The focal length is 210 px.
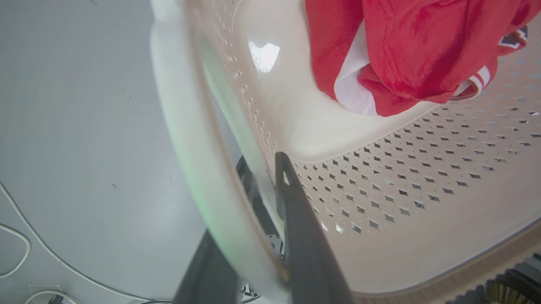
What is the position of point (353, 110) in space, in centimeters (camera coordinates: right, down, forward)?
(10.3, -4.3, 25.3)

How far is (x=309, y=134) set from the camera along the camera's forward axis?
277 mm

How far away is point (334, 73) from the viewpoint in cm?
22.4

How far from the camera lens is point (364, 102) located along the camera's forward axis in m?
0.25

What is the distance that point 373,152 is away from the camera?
10.27 inches

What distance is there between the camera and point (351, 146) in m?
0.28

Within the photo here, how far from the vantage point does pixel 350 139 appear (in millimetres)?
279

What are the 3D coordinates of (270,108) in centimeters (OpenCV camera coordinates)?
(0.1, -4.7, 25.7)

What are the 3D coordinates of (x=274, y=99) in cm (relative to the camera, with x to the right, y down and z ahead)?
(0.6, -5.7, 25.6)

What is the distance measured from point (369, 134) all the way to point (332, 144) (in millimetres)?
49

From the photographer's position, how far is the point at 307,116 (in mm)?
269

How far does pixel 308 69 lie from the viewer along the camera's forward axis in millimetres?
250

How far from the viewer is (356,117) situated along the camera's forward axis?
26.9 cm

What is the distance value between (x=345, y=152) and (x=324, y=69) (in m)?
0.12
